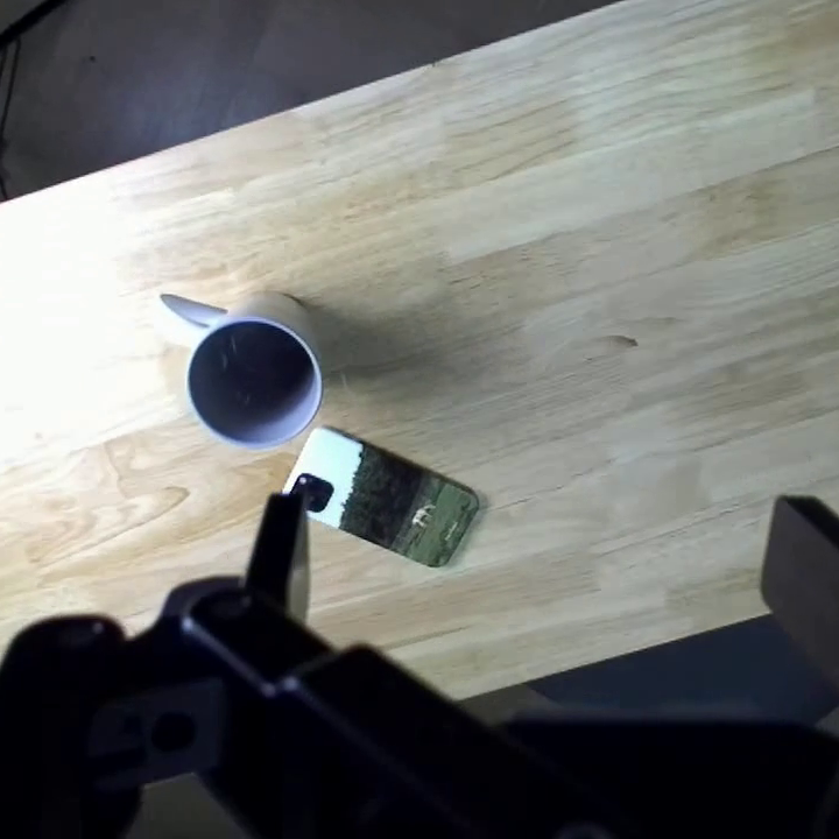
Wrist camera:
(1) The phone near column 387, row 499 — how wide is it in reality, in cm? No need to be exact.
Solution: 8 cm
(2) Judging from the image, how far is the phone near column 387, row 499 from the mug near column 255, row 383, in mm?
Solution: 142 mm
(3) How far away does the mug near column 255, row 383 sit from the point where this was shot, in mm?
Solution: 640 mm
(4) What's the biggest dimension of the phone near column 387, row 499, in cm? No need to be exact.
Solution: 15 cm
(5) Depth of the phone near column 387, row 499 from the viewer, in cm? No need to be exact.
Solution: 69 cm
